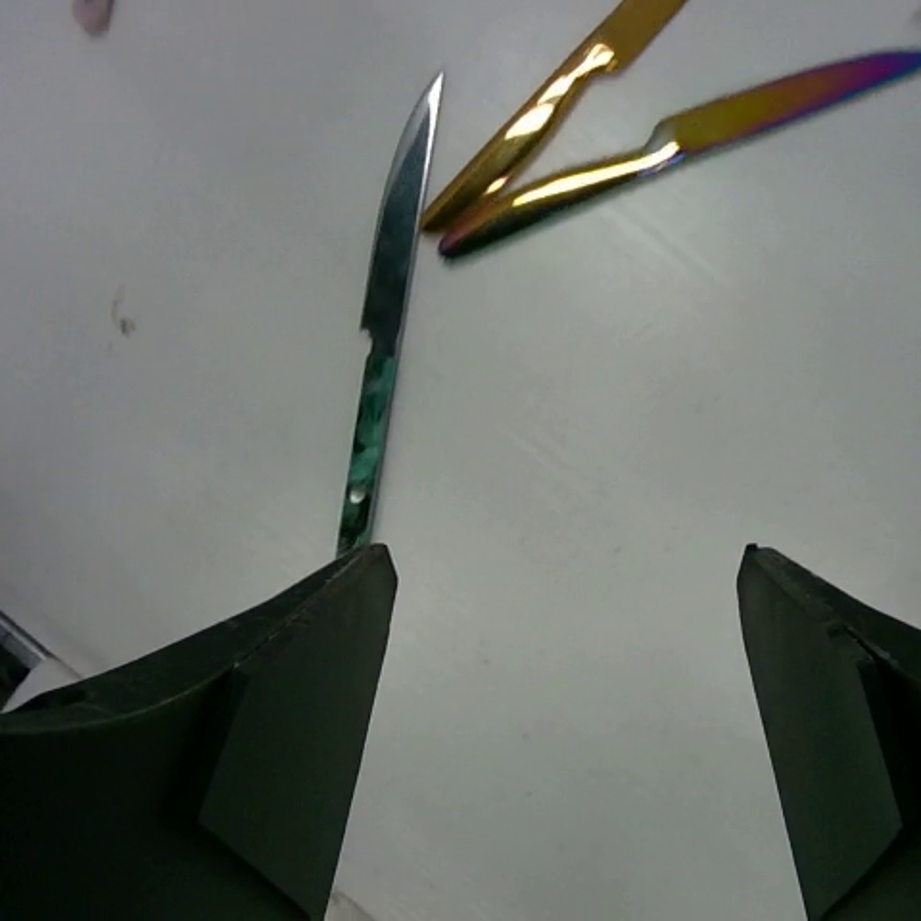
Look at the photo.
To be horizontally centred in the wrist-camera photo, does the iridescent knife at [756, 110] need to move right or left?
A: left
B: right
A

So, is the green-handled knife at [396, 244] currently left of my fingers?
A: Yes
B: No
A

